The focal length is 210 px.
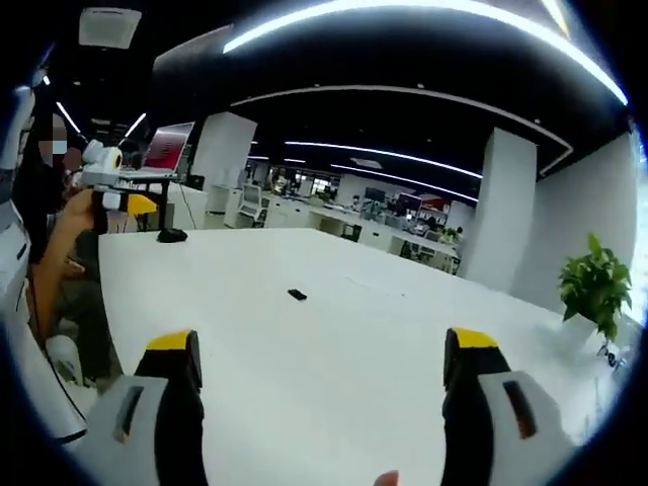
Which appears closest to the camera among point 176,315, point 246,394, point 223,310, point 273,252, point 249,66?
point 246,394

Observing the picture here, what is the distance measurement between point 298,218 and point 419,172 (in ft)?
10.668

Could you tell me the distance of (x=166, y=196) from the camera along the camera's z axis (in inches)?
33.95

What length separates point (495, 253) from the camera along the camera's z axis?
7.321 ft

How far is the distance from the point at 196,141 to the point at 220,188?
5.703 feet

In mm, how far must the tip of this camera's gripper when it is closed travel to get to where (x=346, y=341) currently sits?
239

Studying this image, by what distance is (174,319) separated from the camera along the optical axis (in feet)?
0.807

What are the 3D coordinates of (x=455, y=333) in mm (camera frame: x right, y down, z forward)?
(72, 50, 92)

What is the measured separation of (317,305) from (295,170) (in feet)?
17.382

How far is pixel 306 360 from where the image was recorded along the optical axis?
0.863ft

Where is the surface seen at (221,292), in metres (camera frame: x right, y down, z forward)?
(-0.202, 0.099, 0.379)

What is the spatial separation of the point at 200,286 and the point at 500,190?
3.340 metres

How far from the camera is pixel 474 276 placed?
239.7 cm

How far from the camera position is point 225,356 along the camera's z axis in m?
0.220

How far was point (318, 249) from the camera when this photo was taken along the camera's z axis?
936mm

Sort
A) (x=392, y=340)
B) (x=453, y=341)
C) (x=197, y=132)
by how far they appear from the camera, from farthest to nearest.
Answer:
1. (x=197, y=132)
2. (x=392, y=340)
3. (x=453, y=341)

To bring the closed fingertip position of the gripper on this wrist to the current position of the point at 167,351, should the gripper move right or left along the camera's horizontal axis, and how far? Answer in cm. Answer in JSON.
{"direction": "left", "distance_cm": 8.3}

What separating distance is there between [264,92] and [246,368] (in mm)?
4387

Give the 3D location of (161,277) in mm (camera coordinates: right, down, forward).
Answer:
(-327, 73, 335)

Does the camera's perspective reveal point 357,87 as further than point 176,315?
Yes

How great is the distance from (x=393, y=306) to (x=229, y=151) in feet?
16.925

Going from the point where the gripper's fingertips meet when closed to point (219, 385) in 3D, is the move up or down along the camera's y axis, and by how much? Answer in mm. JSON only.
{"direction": "down", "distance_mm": 101}

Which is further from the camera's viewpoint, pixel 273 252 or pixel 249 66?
pixel 249 66

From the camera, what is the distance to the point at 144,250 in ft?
1.351

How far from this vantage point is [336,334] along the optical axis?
35.1cm

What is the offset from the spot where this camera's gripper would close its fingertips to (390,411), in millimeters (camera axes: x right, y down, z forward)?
(69, 149, 59)

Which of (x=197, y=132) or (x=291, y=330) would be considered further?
(x=197, y=132)
